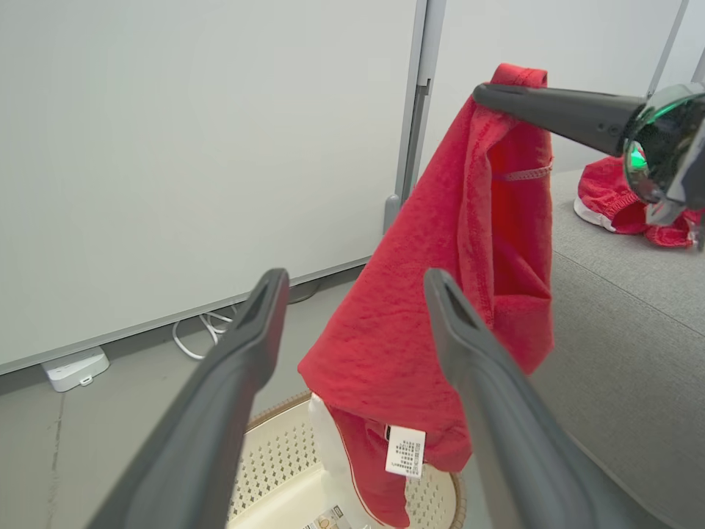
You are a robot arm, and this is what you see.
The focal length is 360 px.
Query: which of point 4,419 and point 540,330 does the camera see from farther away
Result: point 4,419
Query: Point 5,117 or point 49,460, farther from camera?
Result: point 49,460
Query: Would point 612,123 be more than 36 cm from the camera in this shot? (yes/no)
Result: No.
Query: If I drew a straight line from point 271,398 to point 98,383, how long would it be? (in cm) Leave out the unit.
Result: 32.9
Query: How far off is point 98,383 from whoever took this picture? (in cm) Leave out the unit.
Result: 67.3
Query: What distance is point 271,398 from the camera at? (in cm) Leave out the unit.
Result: 64.9
